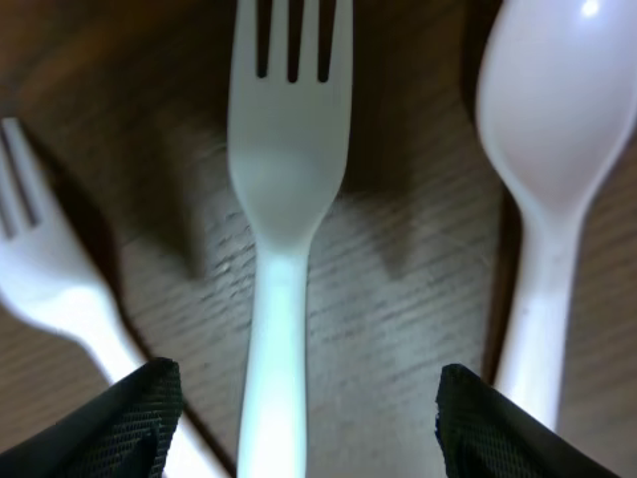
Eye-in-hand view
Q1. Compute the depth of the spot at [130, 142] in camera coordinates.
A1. 9.4 cm

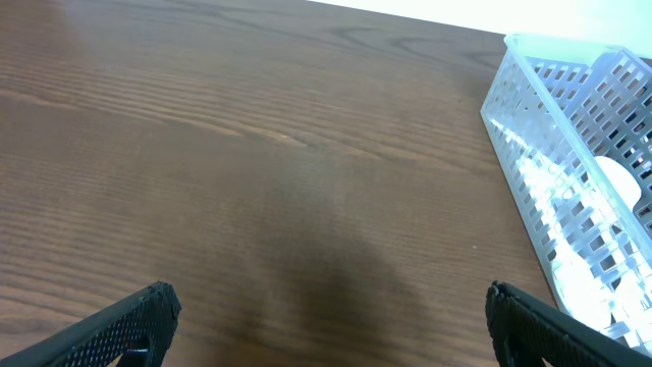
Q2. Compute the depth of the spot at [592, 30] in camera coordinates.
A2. 52.7 cm

